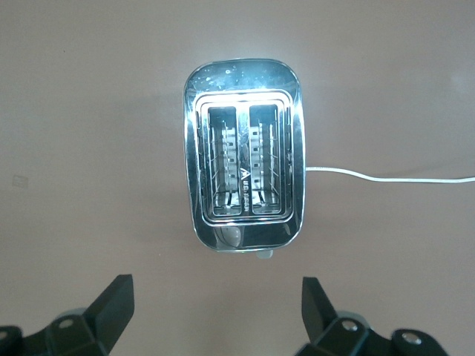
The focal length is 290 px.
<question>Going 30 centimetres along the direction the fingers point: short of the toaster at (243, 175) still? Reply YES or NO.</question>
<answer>NO</answer>
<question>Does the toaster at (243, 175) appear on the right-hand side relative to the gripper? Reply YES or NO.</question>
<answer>YES</answer>
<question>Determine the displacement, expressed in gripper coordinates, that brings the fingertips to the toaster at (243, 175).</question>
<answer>right by 1.8 centimetres, then up by 4.0 centimetres, then forward by 21.3 centimetres</answer>
